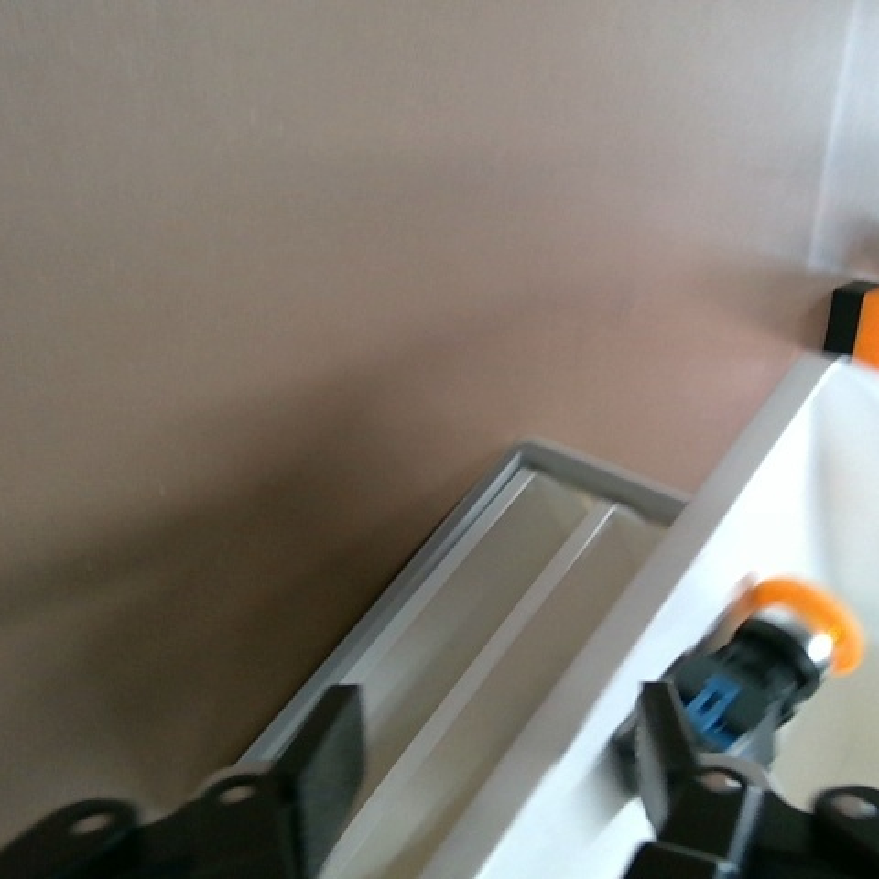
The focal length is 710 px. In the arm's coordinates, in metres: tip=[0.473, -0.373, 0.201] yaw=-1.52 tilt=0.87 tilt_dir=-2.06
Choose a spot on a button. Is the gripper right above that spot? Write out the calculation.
Button: at (762, 660)
Going straight down, the gripper lands at: (160, 435)
Offset right in the picture ≈ 0.114 m
Offset up in the picture ≈ -0.060 m
Picture right, in the arm's axes = (cos(yaw), sin(yaw)) = (cos(-1.52), sin(-1.52)) = (0.051, -0.999)
Picture up, in the arm's axes = (-sin(yaw), cos(yaw)) = (0.999, 0.051)
Move = offset right · picture right + offset up · picture up = 0.114 · (0.051, -0.999) + (-0.060) · (0.999, 0.051) = (-0.054, -0.117) m
Goal = tip + move = (0.473, -0.373) + (-0.054, -0.117) = (0.419, -0.490) m
Length of the move = √((-0.054)² + (-0.117)²) = 0.129 m
Lined up (within 0.02 m)? 0.129 ≥ 0.02, so no
